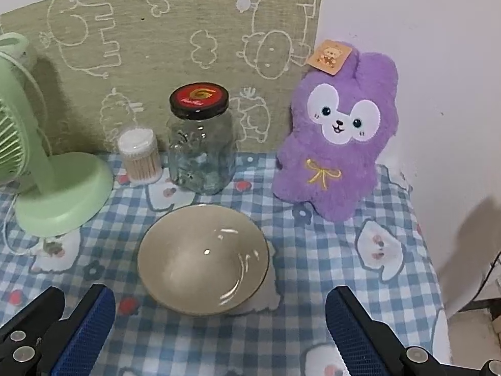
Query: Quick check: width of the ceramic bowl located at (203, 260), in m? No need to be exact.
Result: roughly 0.13 metres
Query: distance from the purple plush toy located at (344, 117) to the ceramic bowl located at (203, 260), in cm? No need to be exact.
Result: roughly 23 centimetres
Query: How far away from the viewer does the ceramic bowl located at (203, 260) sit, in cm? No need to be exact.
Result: roughly 34 centimetres
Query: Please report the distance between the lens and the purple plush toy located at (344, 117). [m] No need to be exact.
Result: roughly 0.33 metres
